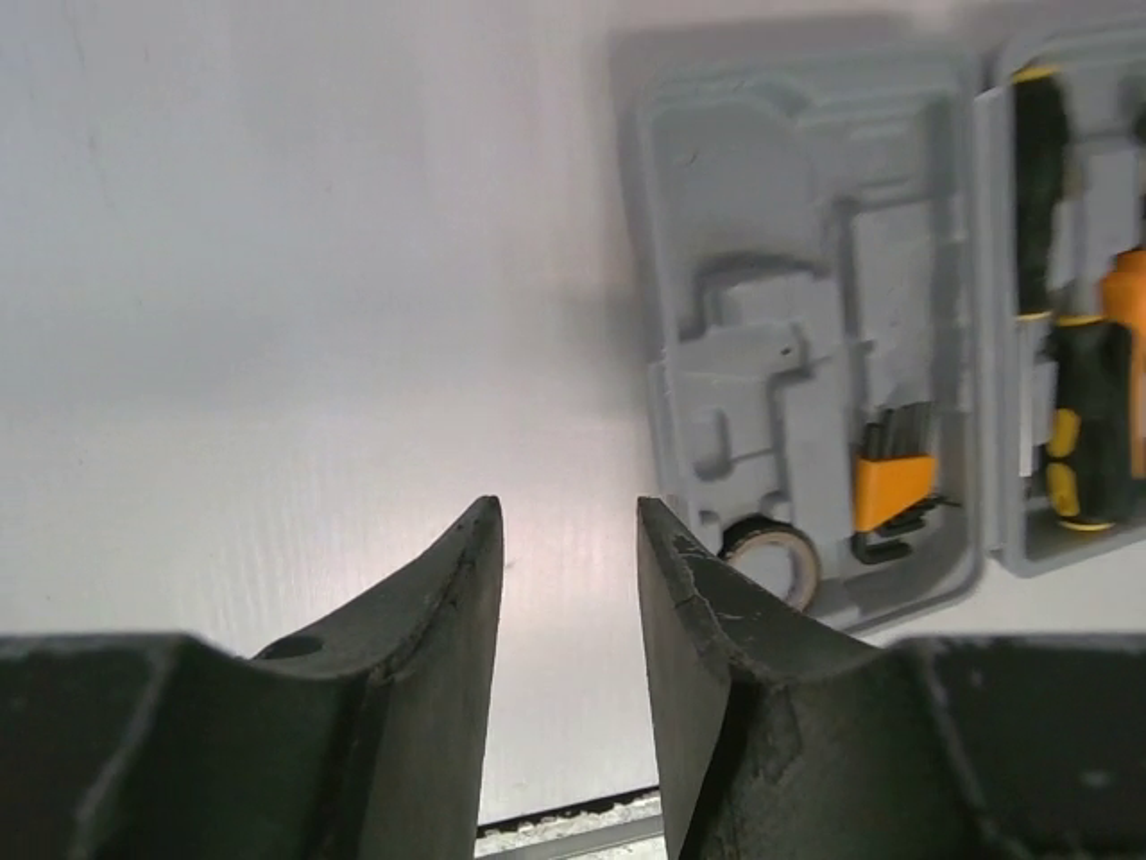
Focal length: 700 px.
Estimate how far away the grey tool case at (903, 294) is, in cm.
25.1
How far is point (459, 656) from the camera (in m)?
0.094
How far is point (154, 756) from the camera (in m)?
0.034
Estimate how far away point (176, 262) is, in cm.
19.2
